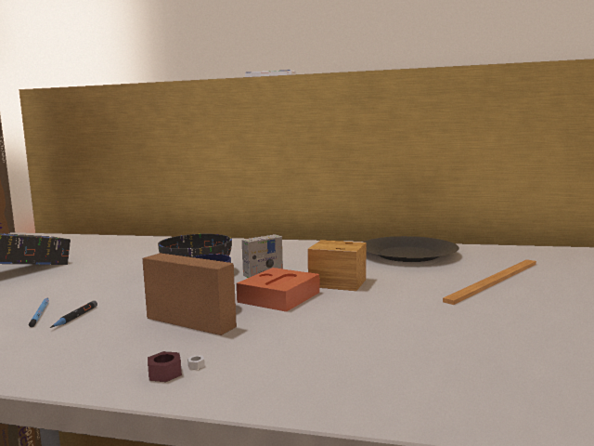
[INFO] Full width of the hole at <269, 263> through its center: 1.6 centimeters
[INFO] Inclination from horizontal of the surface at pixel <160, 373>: 90 deg
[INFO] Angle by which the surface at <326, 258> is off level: 90 deg
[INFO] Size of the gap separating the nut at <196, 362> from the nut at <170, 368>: 0.8 centimeters
